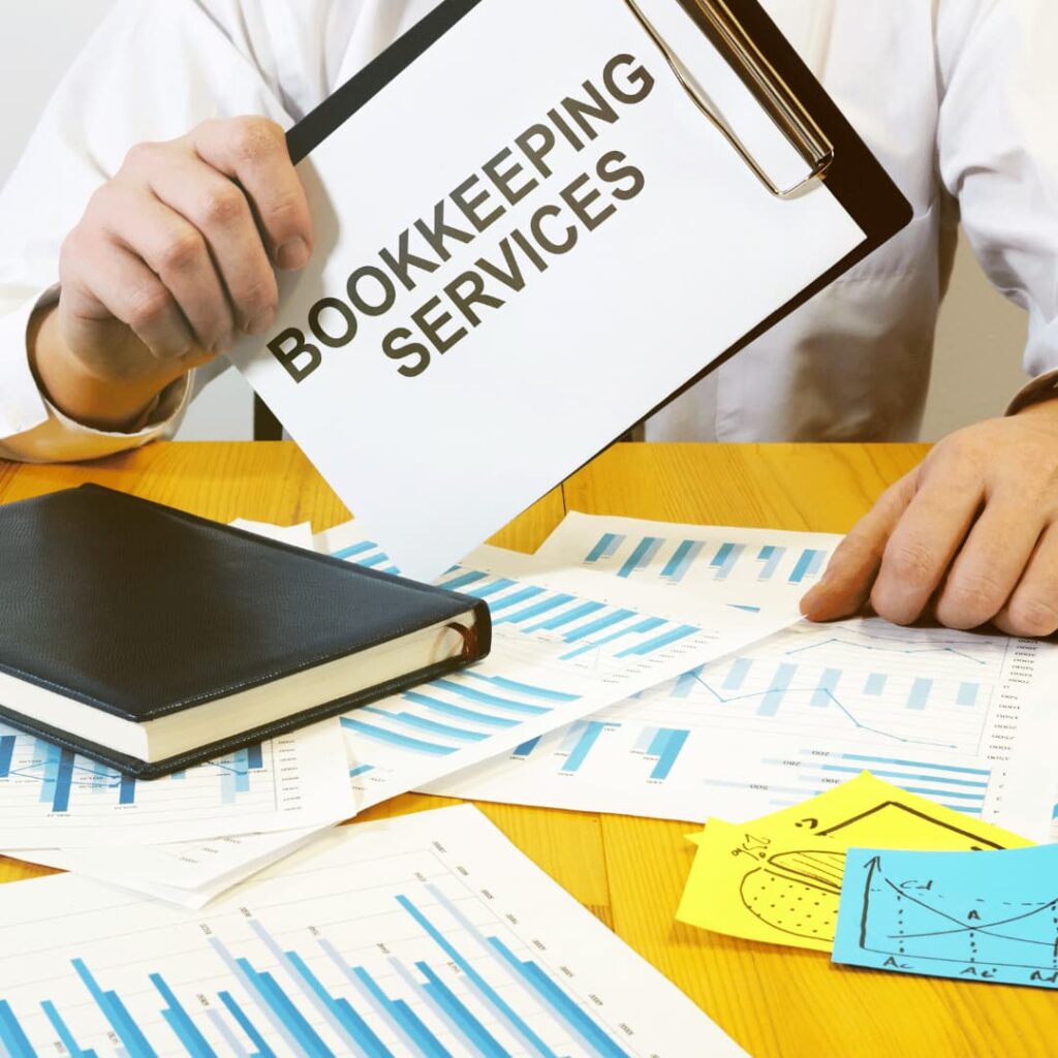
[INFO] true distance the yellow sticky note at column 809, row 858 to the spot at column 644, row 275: 26.5 cm
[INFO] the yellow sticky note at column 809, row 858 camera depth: 62.1 cm
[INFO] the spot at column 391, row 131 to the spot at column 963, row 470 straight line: 25.8 cm
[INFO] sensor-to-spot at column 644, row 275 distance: 79.5 cm
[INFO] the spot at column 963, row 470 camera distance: 79.5 cm
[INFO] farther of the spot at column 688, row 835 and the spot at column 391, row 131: the spot at column 391, row 131
